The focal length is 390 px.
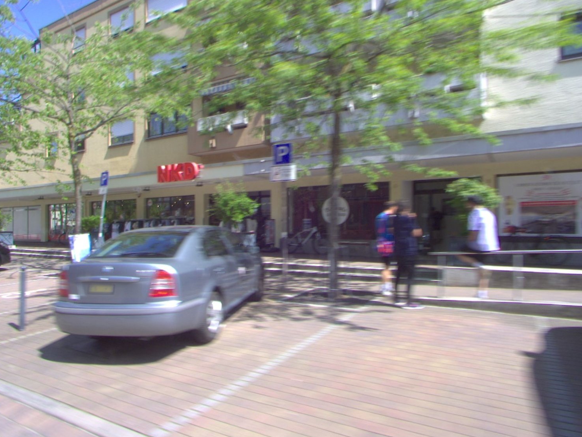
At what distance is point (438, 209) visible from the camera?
50.0 ft

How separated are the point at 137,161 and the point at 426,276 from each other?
49.3 ft

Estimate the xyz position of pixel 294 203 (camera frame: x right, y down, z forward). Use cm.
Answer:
(10, -57, 1490)

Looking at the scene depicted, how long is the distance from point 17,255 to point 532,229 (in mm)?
20663

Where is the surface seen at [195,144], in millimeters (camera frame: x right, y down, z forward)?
(-3932, -2945, 15810)

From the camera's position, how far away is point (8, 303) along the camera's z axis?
733 centimetres

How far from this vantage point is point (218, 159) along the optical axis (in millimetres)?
16160

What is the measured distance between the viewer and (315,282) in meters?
9.23

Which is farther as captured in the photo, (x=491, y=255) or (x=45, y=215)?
(x=45, y=215)

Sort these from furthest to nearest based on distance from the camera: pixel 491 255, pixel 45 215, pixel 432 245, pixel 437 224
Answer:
pixel 45 215, pixel 437 224, pixel 432 245, pixel 491 255

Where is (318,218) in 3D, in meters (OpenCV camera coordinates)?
(0.99, 0.02, 14.40)

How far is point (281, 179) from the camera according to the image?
798cm

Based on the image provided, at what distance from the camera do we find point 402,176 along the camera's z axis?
12349 millimetres

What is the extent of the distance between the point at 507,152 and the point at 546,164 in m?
2.26

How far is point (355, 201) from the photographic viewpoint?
20679mm

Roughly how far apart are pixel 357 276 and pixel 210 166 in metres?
6.89

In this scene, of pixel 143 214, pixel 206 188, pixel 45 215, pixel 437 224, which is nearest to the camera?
pixel 437 224

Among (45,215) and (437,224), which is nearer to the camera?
(437,224)

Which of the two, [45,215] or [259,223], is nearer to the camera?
[259,223]

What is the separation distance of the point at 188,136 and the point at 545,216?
13.5 meters

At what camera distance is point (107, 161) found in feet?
65.6

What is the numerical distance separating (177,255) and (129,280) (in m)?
0.58

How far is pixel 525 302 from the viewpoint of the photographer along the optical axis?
6.51 metres
